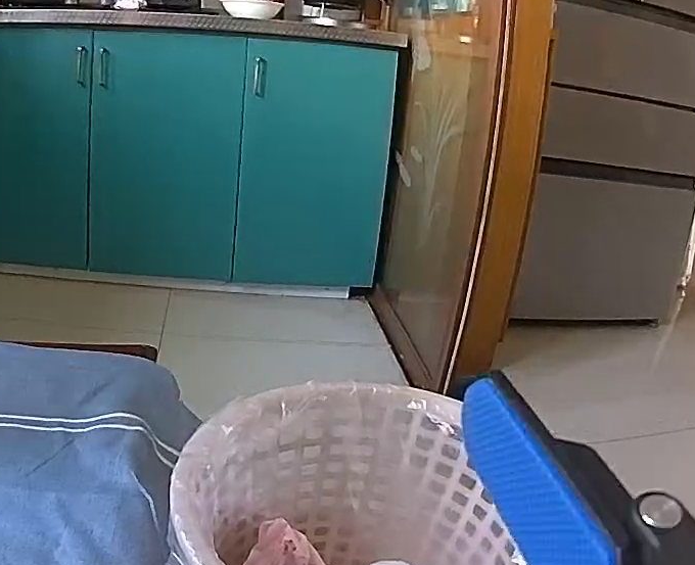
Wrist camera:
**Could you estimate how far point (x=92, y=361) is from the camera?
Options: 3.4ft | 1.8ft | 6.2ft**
1.8ft

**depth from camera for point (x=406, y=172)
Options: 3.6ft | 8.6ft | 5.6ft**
5.6ft

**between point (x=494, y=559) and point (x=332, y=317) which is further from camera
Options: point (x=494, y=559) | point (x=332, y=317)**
point (x=332, y=317)

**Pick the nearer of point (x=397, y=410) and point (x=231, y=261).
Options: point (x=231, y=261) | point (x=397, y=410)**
point (x=397, y=410)

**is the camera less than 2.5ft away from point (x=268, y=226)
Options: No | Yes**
No

